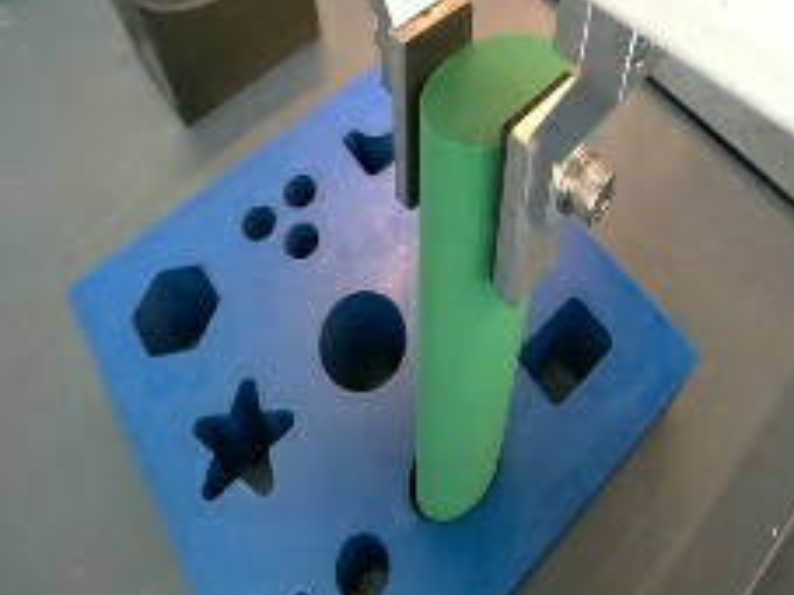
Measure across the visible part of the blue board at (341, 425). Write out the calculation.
Real size ≈ 23.8 cm
Edges: (130, 245), (521, 579)
Size in pixels = √((521 - 130)² + (579 - 245)²) = 514 px
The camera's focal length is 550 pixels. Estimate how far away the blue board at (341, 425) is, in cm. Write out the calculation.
Depth = focal length · real size / size in pixels = 550 · 23.8 / 514 = 25.5 cm
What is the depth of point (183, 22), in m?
0.358
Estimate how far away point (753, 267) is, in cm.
34.5
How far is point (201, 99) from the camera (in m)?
0.395
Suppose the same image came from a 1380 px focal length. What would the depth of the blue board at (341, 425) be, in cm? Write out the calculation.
Depth = focal length · real size / size in pixels = 1380 · 23.8 / 514 = 63.9 cm
